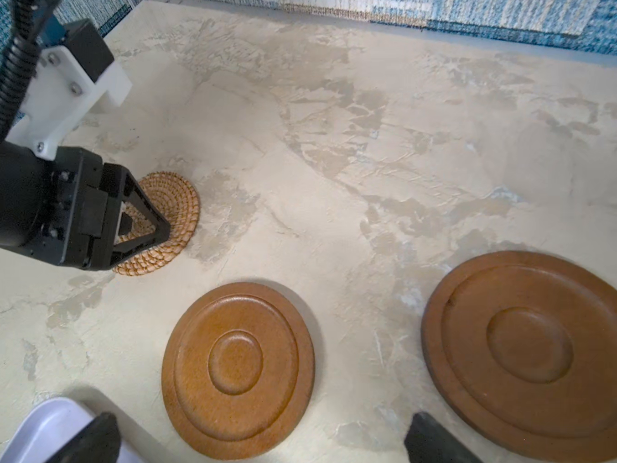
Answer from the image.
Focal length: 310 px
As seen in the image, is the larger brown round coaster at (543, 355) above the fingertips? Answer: yes
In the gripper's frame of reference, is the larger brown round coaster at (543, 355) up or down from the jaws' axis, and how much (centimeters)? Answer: down: 3.6 centimeters
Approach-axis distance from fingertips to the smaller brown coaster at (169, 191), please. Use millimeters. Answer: roughly 238 millimeters
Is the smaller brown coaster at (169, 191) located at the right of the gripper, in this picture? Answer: no
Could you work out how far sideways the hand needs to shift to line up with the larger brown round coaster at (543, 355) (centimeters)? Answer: right: 16.0 centimeters
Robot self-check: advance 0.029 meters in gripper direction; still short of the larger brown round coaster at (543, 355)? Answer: yes
